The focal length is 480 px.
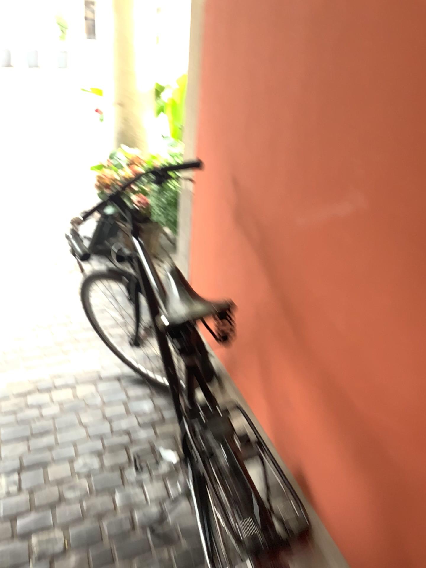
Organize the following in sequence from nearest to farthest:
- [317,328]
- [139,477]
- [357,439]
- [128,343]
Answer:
[357,439], [317,328], [139,477], [128,343]

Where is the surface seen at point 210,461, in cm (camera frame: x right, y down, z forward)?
(0, 38, 98)

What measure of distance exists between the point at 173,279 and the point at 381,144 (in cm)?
49

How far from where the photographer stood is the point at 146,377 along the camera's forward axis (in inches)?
90.0

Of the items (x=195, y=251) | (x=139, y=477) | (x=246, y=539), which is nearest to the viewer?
(x=246, y=539)

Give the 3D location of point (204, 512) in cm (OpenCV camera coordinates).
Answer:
(-3, 78, 157)

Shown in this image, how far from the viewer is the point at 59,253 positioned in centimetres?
367

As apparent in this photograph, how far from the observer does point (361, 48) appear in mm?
938

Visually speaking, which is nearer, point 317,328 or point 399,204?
point 399,204

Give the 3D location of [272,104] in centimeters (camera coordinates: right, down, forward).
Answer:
(17, -48, 131)

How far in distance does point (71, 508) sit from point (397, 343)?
1306mm

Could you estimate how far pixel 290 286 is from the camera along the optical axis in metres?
1.34

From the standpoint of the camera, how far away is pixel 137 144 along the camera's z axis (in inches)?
144

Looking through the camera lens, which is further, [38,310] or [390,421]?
[38,310]

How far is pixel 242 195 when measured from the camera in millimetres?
1581

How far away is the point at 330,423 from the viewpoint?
3.94 feet

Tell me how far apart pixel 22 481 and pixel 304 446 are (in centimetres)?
108

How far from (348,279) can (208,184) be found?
2.99ft

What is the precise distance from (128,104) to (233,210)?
7.54 feet

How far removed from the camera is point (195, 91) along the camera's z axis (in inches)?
75.0

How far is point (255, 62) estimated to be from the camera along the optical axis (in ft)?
4.57

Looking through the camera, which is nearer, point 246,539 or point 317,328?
point 246,539

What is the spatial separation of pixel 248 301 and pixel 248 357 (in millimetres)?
202
